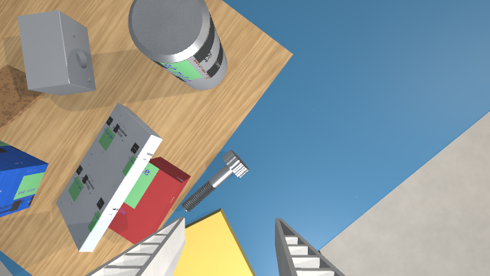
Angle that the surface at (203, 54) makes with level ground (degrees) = 90 deg
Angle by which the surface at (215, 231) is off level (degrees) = 0 deg
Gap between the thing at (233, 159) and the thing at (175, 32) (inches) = 2.7 inches
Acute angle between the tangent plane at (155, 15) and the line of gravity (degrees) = 90 deg
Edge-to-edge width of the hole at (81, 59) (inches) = 0.7 inches
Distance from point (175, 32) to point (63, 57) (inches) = 6.1 inches
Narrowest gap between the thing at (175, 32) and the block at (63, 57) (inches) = 3.7 inches
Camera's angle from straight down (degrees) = 2 deg
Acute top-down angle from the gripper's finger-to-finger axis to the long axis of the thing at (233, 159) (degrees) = 42 deg
